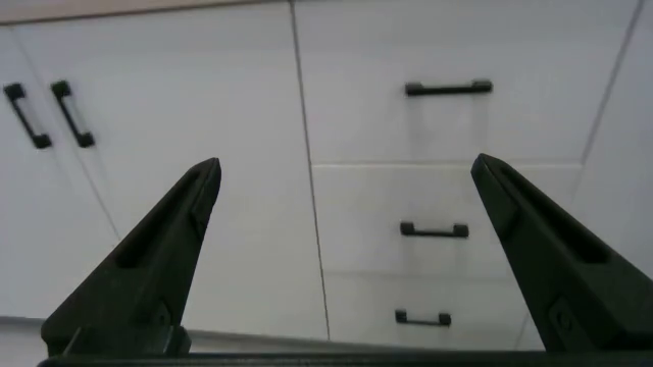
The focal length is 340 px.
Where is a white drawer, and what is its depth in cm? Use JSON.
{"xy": [484, 305], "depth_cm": 60.6}
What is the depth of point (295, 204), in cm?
54.1
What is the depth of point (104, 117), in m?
0.508
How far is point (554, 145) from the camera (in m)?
0.445
